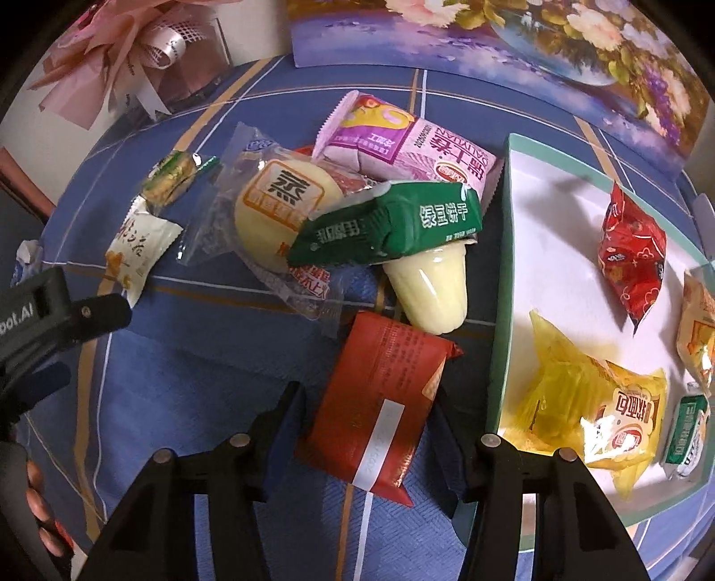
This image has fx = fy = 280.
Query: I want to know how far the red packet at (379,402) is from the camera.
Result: 0.100 metres
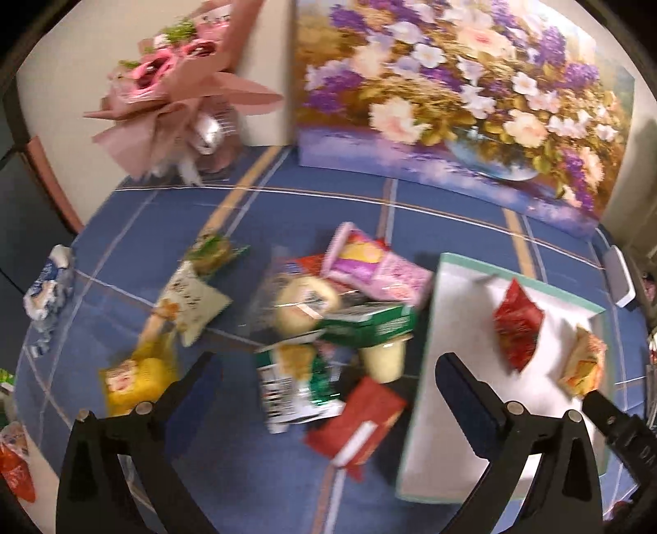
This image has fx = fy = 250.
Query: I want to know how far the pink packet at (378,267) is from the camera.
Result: 0.220 metres
